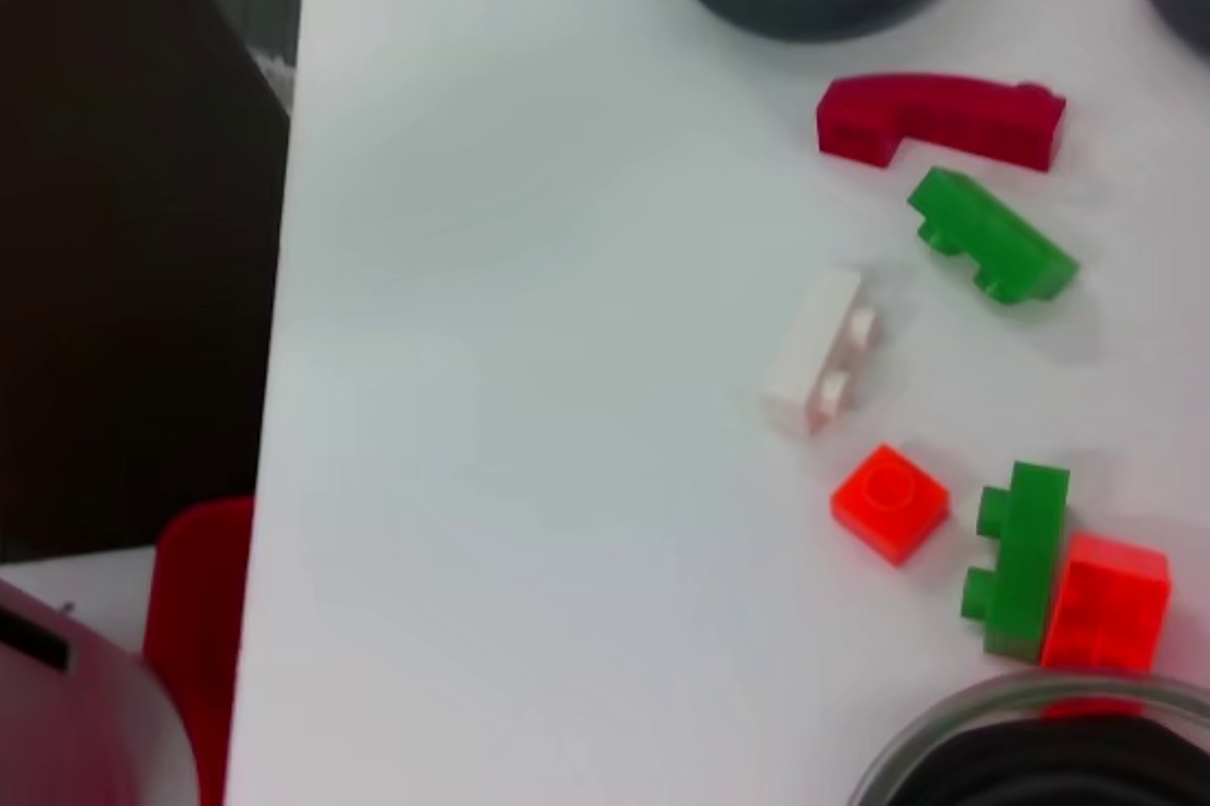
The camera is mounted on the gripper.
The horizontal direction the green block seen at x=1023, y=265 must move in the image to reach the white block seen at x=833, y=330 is left.
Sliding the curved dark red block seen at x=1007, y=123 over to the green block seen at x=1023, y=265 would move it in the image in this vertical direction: down.
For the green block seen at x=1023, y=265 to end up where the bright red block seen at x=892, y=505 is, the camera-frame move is 3 centimetres to the left, 4 centimetres down and 1 centimetre back.
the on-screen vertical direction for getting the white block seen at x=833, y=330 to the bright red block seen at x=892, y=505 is down
